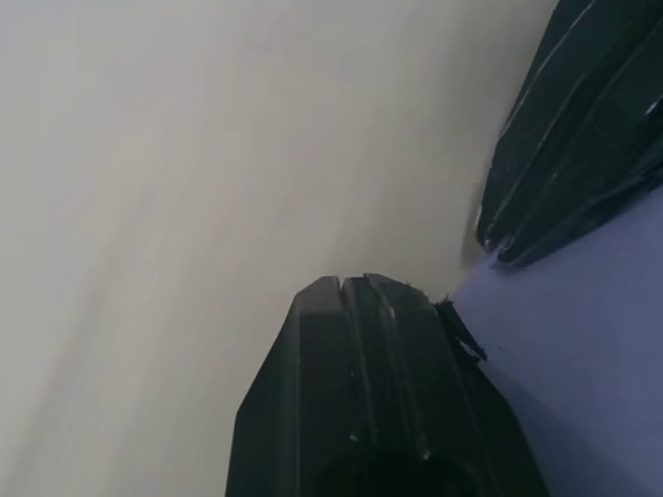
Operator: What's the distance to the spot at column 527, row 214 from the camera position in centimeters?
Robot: 7.9
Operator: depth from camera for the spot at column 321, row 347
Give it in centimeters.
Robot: 6.6
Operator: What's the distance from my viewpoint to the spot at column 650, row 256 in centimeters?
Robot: 8.0
